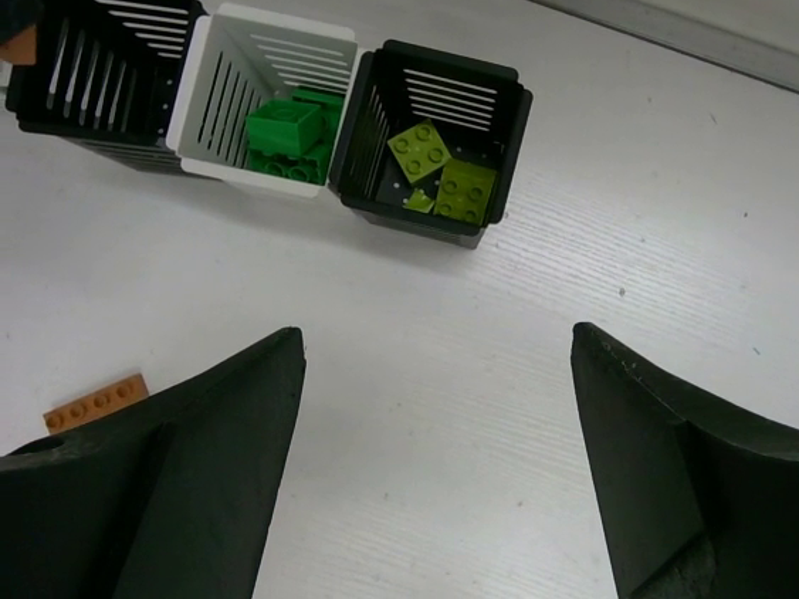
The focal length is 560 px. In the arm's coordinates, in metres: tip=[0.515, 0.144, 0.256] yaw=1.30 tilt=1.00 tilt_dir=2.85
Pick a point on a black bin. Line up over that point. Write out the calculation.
Black bin: at (474, 100)
Where the gripper would land: (444, 335)
Gap right in the picture ≈ 0.019 m
Gap up in the picture ≈ 0.129 m
Picture right, in the arm's axes = (cos(yaw), sin(yaw)) = (cos(1.30), sin(1.30)) = (0.267, 0.964)
Picture up, in the arm's axes = (-sin(yaw), cos(yaw)) = (-0.964, 0.267)
Move = gap right × picture right + gap up × picture up = 0.019 × (0.267, 0.964) + 0.129 × (-0.964, 0.267) = (-0.119, 0.053) m
New position = tip + move = (0.515, 0.144) + (-0.119, 0.053) = (0.396, 0.197) m
Distance to move = √((-0.119)² + 0.053²) = 0.130 m
Lined up already (within 0.02 m)? 0.130 ≥ 0.02, so no
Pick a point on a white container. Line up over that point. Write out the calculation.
White container: at (250, 57)
Where the gripper would land: (444, 335)
Gap right in the picture ≈ -0.110 m
Gap up in the picture ≈ 0.160 m
Picture right, in the arm's axes = (cos(yaw), sin(yaw)) = (cos(1.30), sin(1.30)) = (0.267, 0.964)
Picture up, in the arm's axes = (-sin(yaw), cos(yaw)) = (-0.964, 0.267)
Move = gap right × picture right + gap up × picture up = -0.110 × (0.267, 0.964) + 0.160 × (-0.964, 0.267) = (-0.184, -0.063) m
New position = tip + move = (0.515, 0.144) + (-0.184, -0.063) = (0.331, 0.081) m
Distance to move = √((-0.184)² + (-0.063)²) = 0.194 m
Lined up already (within 0.02 m)? 0.194 ≥ 0.02, so no
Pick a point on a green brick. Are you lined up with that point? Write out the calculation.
Green brick: at (420, 152)
Where the gripper would land: (444, 335)
Gap right in the picture ≈ -0.013 m
Gap up in the picture ≈ 0.116 m
Picture right, in the arm's axes = (cos(yaw), sin(yaw)) = (cos(1.30), sin(1.30)) = (0.267, 0.964)
Picture up, in the arm's axes = (-sin(yaw), cos(yaw)) = (-0.964, 0.267)
Move = gap right × picture right + gap up × picture up = -0.013 × (0.267, 0.964) + 0.116 × (-0.964, 0.267) = (-0.115, 0.018) m
New position = tip + move = (0.515, 0.144) + (-0.115, 0.018) = (0.400, 0.162) m
Distance to move = √((-0.115)² + 0.018²) = 0.116 m
Lined up (within 0.02 m)? 0.116 ≥ 0.02, so no
